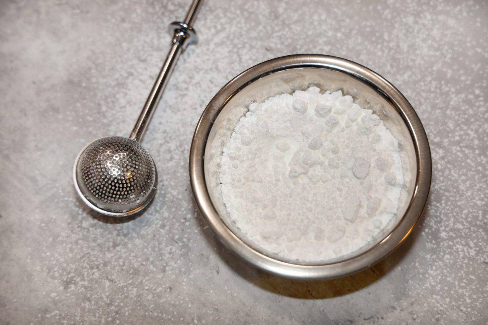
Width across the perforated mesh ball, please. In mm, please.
Roughly 48 millimeters
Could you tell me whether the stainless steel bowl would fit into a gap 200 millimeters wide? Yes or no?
Yes
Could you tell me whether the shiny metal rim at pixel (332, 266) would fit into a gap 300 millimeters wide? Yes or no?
Yes
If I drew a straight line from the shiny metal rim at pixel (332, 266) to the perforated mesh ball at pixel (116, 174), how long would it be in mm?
Roughly 137 millimeters
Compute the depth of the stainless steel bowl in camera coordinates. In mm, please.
Roughly 402 millimeters
